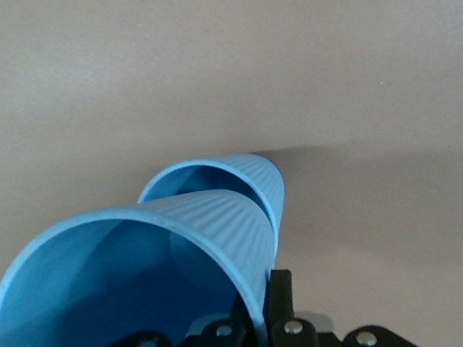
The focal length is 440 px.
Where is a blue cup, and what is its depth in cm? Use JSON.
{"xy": [164, 265], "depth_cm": 21.1}
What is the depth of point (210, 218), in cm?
14.5
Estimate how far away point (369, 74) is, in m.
0.32
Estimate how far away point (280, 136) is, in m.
0.34
